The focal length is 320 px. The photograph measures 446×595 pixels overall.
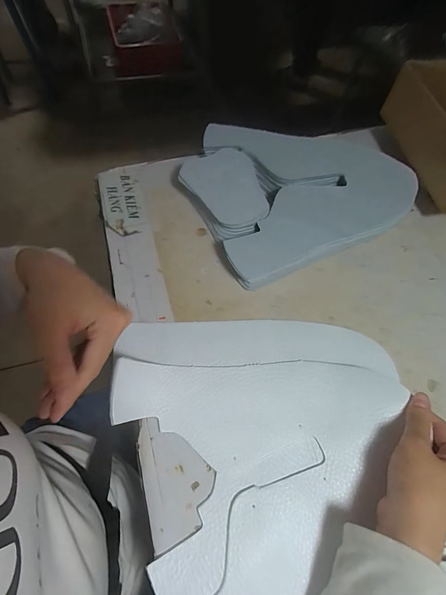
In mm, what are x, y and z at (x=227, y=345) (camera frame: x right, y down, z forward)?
(5, 50, 327)

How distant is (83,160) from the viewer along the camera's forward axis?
159.6cm

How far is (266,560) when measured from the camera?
0.247 metres

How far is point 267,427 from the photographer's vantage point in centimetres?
29.7

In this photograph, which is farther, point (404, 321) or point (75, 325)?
point (404, 321)

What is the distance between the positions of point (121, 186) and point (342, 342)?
1.144ft

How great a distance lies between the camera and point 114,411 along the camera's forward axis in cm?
26.2

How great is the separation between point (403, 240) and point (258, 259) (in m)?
0.211

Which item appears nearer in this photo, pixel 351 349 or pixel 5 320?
pixel 5 320

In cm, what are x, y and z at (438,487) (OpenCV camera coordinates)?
(15.3, 13.5, 22.4)

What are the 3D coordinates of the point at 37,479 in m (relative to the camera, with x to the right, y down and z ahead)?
(-0.123, 0.121, 0.209)

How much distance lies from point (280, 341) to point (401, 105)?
38.2 centimetres

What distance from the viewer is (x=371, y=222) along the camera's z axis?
0.384 metres

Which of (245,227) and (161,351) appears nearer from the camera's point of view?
(161,351)

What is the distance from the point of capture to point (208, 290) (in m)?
0.365

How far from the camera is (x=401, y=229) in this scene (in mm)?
427

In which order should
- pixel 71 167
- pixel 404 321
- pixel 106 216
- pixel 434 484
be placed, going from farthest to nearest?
pixel 71 167, pixel 106 216, pixel 404 321, pixel 434 484

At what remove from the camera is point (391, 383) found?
0.306 meters

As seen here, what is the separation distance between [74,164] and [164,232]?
4.867 ft

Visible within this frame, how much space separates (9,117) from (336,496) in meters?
2.323

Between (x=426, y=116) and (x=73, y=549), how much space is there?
0.607 m

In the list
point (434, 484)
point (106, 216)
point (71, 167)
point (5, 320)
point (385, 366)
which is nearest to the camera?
point (434, 484)

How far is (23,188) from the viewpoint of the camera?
160.1 cm
